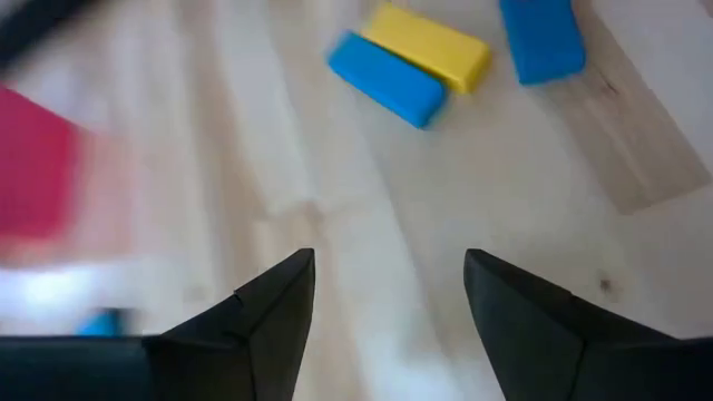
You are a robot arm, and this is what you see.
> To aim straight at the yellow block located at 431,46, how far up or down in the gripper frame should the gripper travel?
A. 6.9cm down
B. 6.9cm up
B. 6.9cm up
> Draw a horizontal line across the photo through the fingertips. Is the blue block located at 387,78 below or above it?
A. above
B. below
A. above
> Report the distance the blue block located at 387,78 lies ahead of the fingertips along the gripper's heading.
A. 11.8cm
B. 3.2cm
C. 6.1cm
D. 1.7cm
A. 11.8cm
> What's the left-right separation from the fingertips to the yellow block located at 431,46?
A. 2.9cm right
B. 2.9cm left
A. 2.9cm right
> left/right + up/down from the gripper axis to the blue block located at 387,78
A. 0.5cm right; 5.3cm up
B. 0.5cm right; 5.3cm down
A. 0.5cm right; 5.3cm up
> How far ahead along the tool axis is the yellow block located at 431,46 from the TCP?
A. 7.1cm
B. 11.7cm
B. 11.7cm
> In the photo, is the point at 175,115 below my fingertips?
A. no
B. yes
A. no
